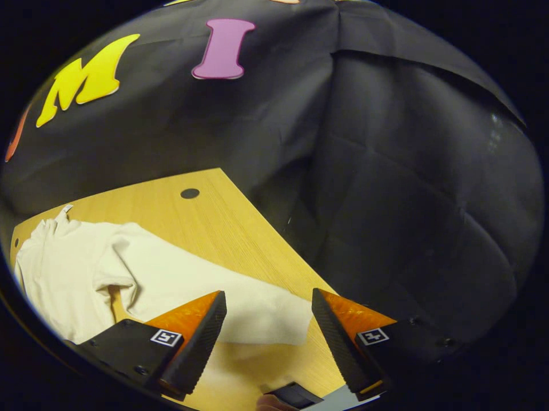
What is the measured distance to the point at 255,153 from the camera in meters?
0.664

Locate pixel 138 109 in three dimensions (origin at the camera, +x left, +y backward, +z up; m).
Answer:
(0.385, -0.343, 0.316)

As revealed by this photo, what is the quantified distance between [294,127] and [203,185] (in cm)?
42.3

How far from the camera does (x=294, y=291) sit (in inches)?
10.87

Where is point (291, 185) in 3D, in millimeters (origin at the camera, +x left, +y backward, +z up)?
(-76, -814, 100)

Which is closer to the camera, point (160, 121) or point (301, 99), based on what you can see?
point (160, 121)

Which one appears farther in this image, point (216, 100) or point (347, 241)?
point (347, 241)

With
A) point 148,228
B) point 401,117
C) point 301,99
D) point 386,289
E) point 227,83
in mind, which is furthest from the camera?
point 301,99

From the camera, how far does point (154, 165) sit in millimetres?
496

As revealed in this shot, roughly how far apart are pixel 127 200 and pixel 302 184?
69.5 centimetres

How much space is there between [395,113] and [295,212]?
661 mm

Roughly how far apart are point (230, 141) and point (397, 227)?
2.112ft

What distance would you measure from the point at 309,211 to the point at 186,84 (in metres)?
0.739

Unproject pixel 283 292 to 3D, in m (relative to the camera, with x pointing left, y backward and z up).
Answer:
(-0.016, -0.267, -0.160)

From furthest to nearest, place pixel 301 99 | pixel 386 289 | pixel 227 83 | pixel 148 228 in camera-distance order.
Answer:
pixel 301 99
pixel 386 289
pixel 227 83
pixel 148 228

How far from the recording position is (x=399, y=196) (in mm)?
468

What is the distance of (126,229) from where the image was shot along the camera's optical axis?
0.296 metres

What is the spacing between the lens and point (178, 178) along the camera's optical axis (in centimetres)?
54.2

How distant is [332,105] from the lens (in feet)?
1.983

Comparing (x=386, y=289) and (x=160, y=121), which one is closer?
(x=160, y=121)

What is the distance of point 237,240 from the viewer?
0.360 m

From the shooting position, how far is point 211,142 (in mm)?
564

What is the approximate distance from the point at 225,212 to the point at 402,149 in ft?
1.803
